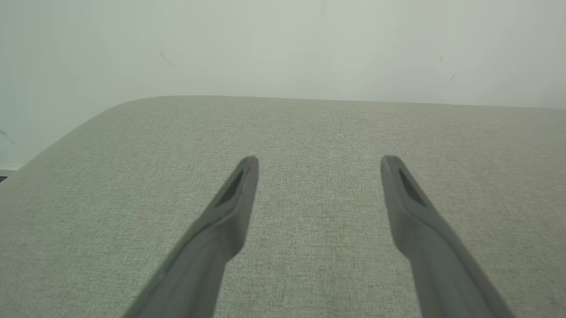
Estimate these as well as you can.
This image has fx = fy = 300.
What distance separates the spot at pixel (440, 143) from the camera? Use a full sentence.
The camera is separated from the spot at pixel (440, 143) by 33.1 centimetres.
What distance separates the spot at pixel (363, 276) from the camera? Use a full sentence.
The camera is separated from the spot at pixel (363, 276) by 20.3 centimetres.
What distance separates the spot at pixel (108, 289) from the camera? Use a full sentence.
The camera is separated from the spot at pixel (108, 289) by 21.4 centimetres.
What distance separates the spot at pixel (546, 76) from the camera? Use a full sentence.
The camera is separated from the spot at pixel (546, 76) by 55.8 centimetres.
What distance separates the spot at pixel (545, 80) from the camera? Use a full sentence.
The camera is separated from the spot at pixel (545, 80) by 56.1 centimetres.
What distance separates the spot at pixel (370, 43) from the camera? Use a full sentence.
The camera is separated from the spot at pixel (370, 43) by 57.6 centimetres.
